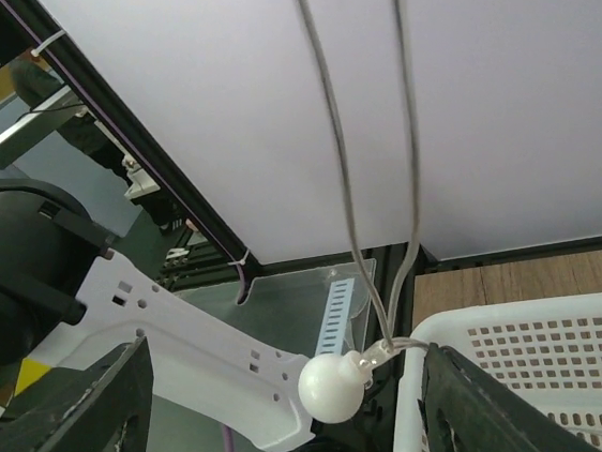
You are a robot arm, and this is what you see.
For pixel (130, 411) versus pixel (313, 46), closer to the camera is pixel (130, 411).
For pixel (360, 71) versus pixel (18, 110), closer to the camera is pixel (360, 71).
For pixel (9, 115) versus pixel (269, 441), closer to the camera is pixel (269, 441).
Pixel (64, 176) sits 3.08 m from the camera.
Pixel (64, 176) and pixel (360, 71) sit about 3.21 m from each other.
